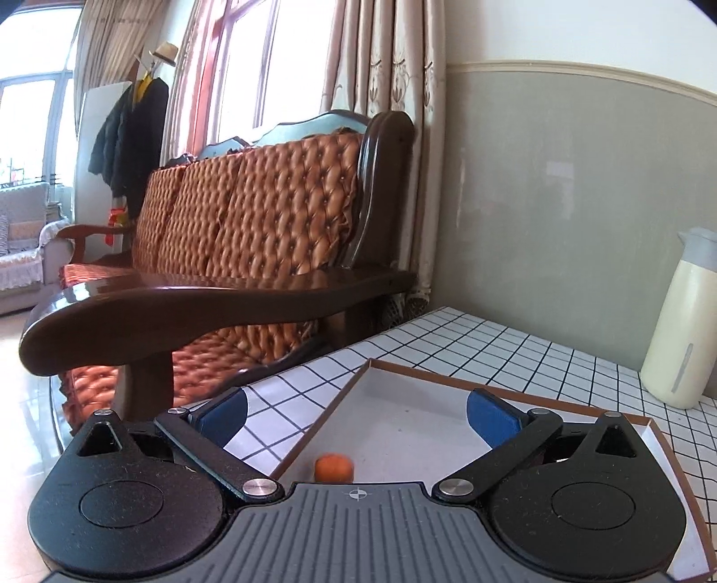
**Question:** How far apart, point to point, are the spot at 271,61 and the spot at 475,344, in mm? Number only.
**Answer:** 1409

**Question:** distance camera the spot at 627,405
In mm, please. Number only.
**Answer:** 345

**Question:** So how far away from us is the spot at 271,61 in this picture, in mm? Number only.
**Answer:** 1126

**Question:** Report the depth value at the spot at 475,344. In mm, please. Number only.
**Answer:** 518

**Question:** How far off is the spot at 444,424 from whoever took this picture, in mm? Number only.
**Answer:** 311

